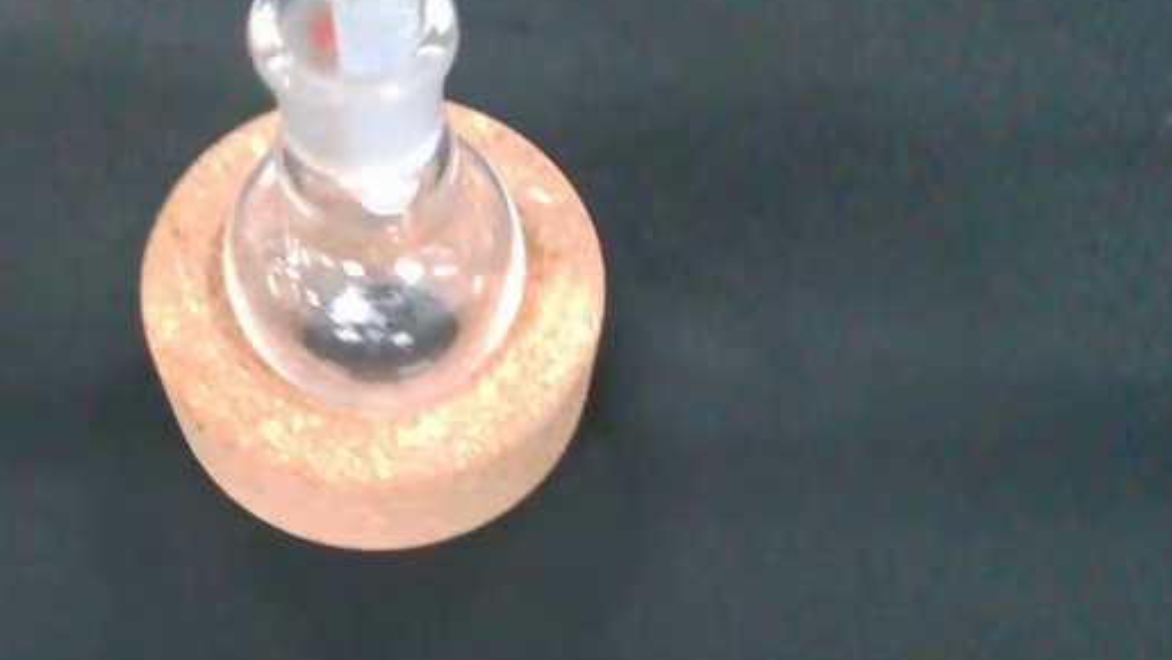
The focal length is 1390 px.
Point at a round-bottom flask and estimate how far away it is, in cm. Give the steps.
Position in the image: (376, 253)
Edge pixels: (248, 182), (515, 210)
Apparent span = √((515 − 248)² + (210 − 182)²) = 268 px
Physical span ≈ 4.3 cm
Depth = focal length × physical span ÷ apparent span = 1390 × 4.3 ÷ 268 = 22.3 cm
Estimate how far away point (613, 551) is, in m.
0.246
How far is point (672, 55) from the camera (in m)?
0.293
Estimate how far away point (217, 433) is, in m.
0.223
